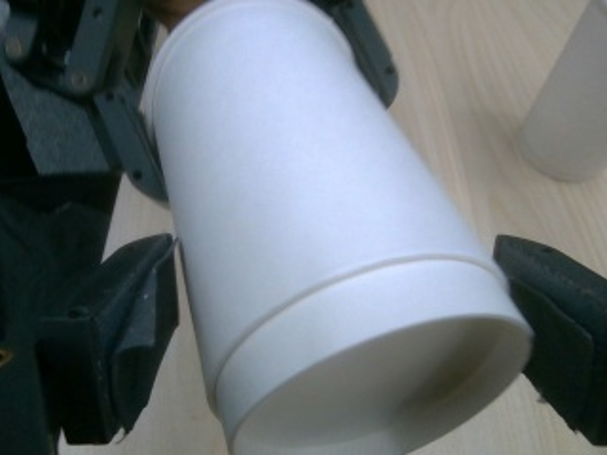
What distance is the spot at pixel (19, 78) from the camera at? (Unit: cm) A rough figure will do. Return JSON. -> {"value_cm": 112}
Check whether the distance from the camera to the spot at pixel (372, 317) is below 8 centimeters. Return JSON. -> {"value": true}
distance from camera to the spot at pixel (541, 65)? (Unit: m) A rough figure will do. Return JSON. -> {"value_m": 0.34}
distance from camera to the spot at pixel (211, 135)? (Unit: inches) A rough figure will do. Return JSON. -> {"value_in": 4}
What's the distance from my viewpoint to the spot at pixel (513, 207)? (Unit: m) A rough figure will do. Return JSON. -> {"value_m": 0.27}
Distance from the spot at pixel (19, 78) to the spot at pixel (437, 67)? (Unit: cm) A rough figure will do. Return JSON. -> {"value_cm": 123}
